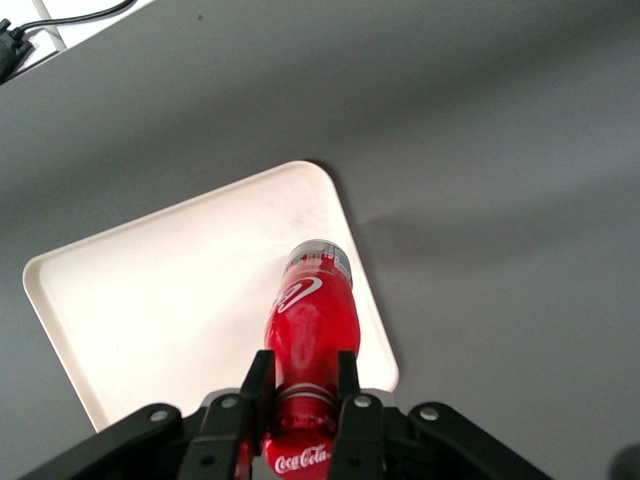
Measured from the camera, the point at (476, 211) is 0.365 meters away.
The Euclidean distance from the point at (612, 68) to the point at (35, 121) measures 0.552 meters.
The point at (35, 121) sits 0.396 meters from the camera.
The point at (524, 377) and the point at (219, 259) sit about 0.338 meters from each other.
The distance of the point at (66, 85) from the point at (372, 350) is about 0.413 meters.
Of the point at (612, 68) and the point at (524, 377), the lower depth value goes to the point at (612, 68).
